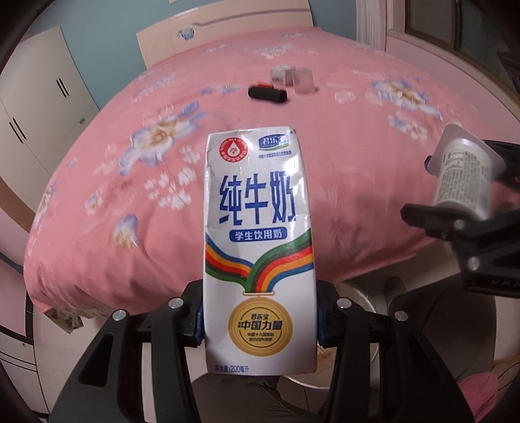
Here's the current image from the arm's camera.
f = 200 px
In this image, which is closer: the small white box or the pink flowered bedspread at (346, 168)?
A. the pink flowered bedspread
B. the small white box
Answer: A
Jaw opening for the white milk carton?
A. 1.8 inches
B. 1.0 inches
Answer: A
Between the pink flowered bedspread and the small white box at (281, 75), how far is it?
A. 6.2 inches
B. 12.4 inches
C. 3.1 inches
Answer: B
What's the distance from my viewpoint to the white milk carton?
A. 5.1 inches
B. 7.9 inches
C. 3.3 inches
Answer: C
